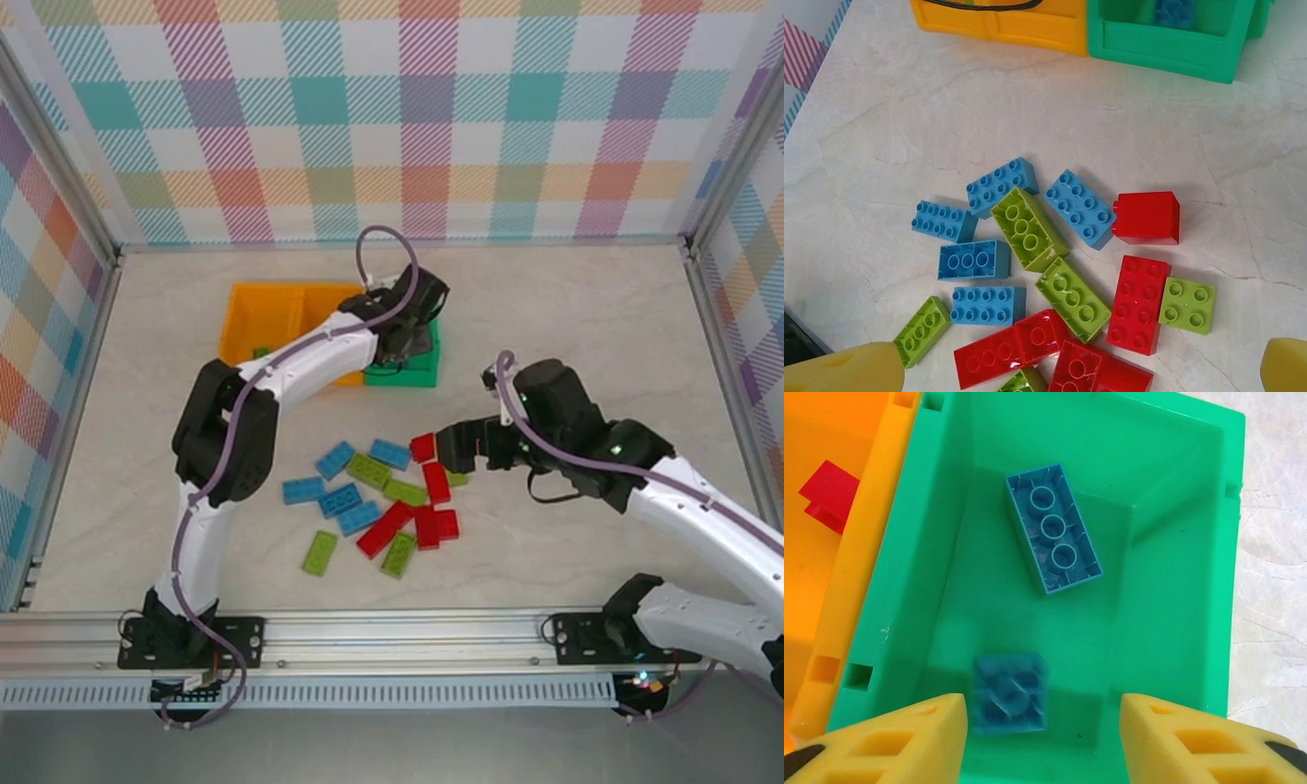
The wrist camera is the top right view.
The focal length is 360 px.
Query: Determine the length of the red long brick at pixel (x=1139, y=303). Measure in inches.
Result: 2.5
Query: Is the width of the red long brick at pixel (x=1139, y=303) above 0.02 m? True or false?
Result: True.
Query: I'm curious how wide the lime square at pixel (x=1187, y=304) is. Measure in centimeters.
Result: 3.2
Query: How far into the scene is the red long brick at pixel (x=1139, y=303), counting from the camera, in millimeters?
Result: 249
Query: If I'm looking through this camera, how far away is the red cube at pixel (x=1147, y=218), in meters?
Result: 0.248
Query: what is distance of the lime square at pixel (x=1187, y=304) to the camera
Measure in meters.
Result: 0.235
